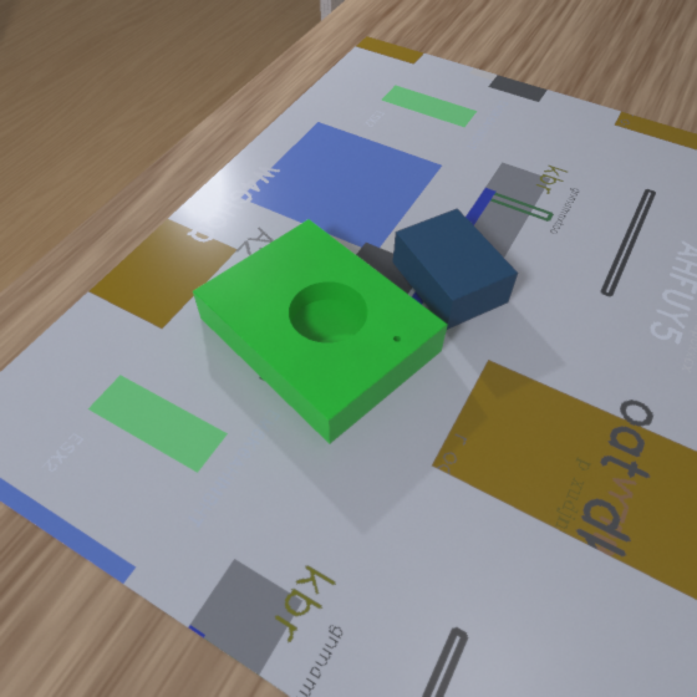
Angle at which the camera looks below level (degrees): 54 degrees
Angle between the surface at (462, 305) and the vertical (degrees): 0 degrees
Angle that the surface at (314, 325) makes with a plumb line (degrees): 90 degrees
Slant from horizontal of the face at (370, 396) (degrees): 89 degrees
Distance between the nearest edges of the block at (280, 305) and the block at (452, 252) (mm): 14 millimeters
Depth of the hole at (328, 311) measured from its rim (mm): 16 millimeters
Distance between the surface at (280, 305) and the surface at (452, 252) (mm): 113 millimeters
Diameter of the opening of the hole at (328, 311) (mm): 46 millimeters
